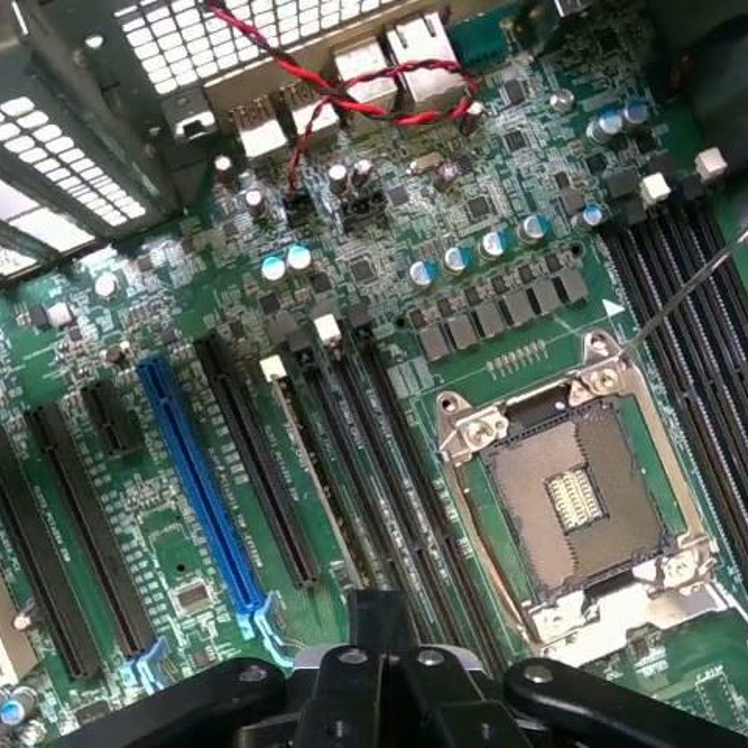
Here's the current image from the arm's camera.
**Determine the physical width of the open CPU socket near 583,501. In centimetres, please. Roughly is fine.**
That'd be about 8 centimetres.

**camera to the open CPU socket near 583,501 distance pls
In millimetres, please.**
Around 213 millimetres.

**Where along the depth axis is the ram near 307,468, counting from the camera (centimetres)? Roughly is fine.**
21 centimetres.

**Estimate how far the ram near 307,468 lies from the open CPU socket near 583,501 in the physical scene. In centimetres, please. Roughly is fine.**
approx 10 centimetres

